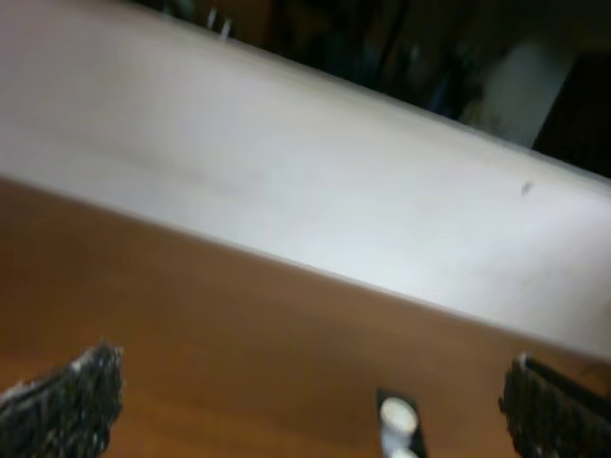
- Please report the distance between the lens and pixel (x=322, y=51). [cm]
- Its depth is about 77.4 centimetres.
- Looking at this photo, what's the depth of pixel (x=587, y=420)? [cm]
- Approximately 6.8 centimetres.
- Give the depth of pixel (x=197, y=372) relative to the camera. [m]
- About 0.565 metres.
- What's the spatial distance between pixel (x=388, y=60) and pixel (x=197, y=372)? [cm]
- I'd say 63.8 centimetres.
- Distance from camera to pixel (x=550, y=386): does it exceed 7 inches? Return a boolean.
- false
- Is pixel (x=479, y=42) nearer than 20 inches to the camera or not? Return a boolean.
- false
